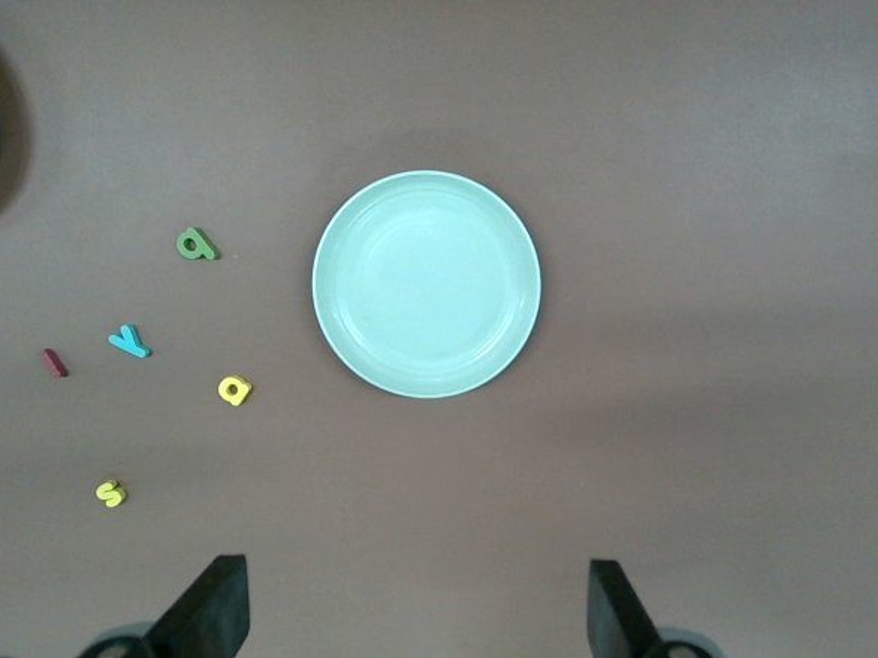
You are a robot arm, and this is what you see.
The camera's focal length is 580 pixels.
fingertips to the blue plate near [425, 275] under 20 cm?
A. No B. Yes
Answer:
A.
